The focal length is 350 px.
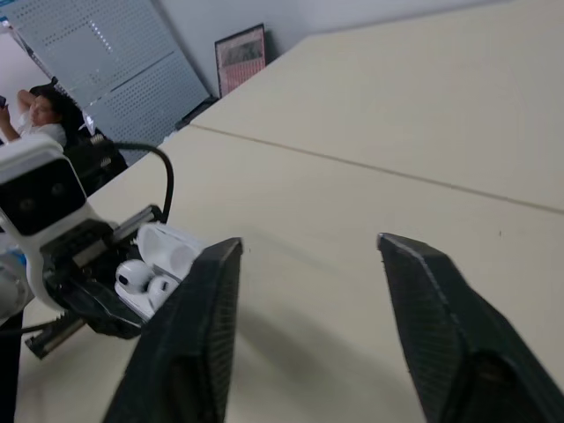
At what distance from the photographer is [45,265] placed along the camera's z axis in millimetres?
197

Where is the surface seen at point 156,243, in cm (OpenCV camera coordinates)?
(-6.1, 1.4, 16.5)

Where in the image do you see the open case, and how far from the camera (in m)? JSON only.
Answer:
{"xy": [156, 266], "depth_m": 0.165}

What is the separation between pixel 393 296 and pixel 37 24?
137.0 cm

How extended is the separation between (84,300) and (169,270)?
0.215 ft

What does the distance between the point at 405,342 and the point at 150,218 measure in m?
0.187

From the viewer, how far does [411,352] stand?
0.261 feet

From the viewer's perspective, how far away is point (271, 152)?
495mm

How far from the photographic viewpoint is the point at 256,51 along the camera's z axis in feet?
3.208

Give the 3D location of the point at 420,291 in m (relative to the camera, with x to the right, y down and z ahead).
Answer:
(0.030, 0.017, 0.075)

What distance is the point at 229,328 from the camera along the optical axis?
0.076 m

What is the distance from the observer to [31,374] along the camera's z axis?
13.89 inches

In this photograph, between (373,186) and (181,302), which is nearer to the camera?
(181,302)

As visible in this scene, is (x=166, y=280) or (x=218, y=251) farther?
(x=166, y=280)

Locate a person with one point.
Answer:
(45,110)

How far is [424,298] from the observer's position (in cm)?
7.3

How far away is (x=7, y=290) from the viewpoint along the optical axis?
0.930 ft

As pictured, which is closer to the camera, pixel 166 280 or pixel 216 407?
pixel 216 407

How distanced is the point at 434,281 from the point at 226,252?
1.87 inches
